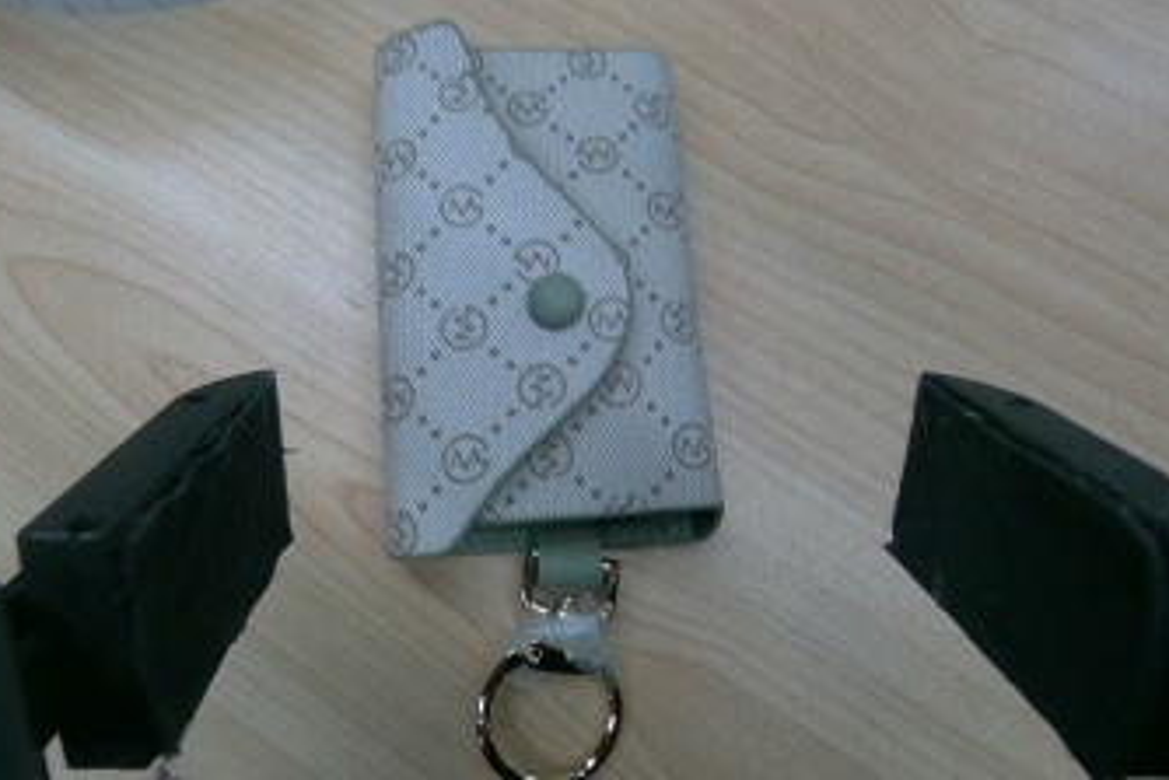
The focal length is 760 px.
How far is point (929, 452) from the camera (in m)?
0.089
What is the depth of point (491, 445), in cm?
13.3
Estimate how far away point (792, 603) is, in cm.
15.3
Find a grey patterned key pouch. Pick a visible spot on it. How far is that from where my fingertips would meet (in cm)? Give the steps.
Where the fingertips would meet: at (583, 404), depth ≈ 11.2 cm
Grey patterned key pouch: at (544, 369), depth ≈ 13.7 cm
Ahead = object depth − fingertip depth = 13.7 − 11.2 = 2.5 cm
Right of the fingertips ≈ -0.5 cm
Down from the fingertips ≈ -0.5 cm
Distance = √(ahead² + right² + down²) = √(2.5² + (-0.5)² + (-0.5)²) = 2.6 cm
